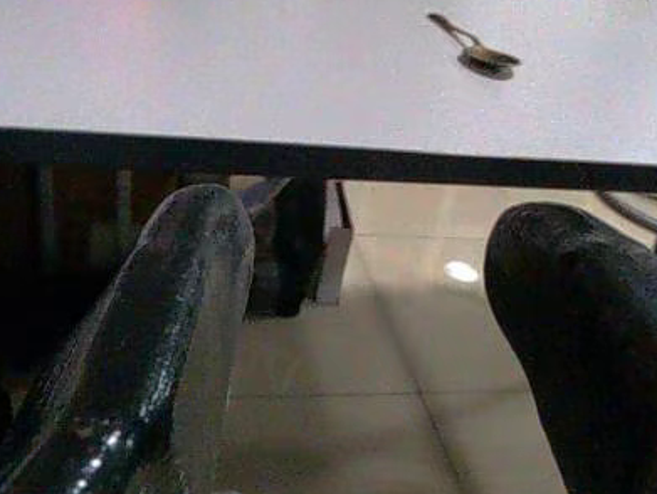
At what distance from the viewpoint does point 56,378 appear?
0.208 ft

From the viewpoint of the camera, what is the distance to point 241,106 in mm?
352

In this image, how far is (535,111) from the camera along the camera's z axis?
42.4 centimetres

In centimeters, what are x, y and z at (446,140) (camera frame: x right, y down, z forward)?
(6.2, -5.7, 36.0)

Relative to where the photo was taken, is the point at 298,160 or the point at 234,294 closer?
the point at 234,294

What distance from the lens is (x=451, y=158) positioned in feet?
1.140

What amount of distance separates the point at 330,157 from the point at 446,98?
0.394 ft

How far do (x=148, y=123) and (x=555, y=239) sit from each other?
0.262m

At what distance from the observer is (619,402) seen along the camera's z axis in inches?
2.73

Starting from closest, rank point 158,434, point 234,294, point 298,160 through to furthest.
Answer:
point 158,434, point 234,294, point 298,160

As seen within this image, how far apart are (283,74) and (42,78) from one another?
0.452 ft

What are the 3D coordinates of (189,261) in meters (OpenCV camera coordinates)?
(-0.015, 0.001, 0.075)

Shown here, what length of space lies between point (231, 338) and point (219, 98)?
0.290 m

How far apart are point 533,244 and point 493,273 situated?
1.7 cm

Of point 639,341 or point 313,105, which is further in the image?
point 313,105

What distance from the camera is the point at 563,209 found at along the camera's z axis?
9.6 cm

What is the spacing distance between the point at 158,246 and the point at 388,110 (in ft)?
1.044

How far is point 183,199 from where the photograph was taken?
94mm

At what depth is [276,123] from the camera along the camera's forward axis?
1.114 ft

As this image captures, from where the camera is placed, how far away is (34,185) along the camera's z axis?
1.073 metres

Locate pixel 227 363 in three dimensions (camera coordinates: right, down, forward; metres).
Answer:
(-0.012, 0.014, 0.084)

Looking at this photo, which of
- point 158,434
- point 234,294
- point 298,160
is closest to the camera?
point 158,434

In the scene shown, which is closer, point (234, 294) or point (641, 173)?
point (234, 294)
